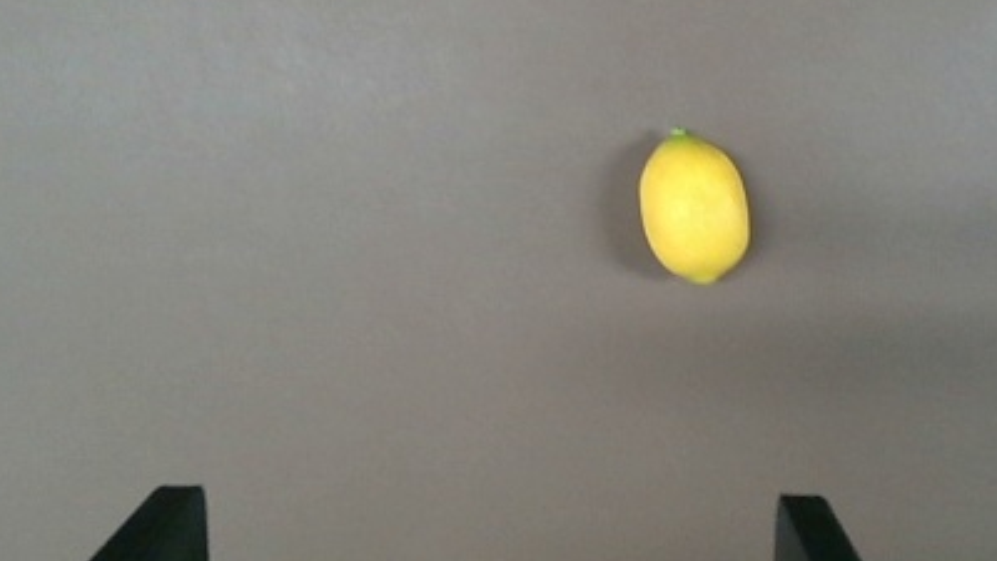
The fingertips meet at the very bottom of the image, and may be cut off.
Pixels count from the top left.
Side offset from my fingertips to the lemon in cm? 8.9 centimetres to the right.
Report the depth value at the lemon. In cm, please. Around 55.7 centimetres.
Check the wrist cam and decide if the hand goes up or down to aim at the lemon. Up.
